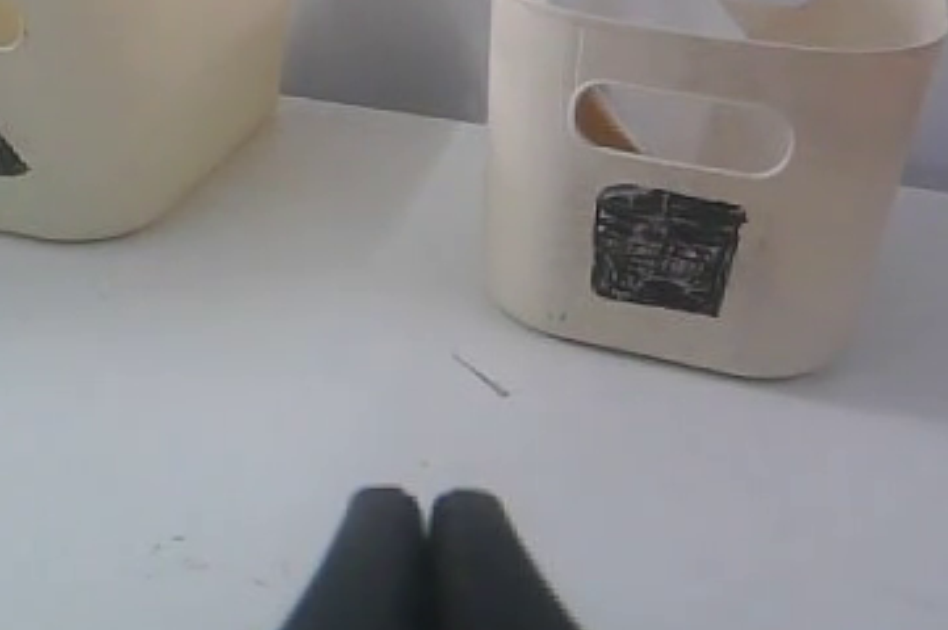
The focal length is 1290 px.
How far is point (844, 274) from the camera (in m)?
0.483
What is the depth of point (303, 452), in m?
0.462
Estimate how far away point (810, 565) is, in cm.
42.7
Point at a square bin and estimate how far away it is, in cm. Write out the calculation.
Pixel: (831, 261)
Endpoints: (488, 104), (905, 157)
Apparent span = sqrt((905 - 488)^2 + (157 - 104)^2) = 420 px
Real span: about 15.3 cm
Distance from the camera = focal length * real span / apparent span = 1290 * 15.3 / 420 = 47.0 cm
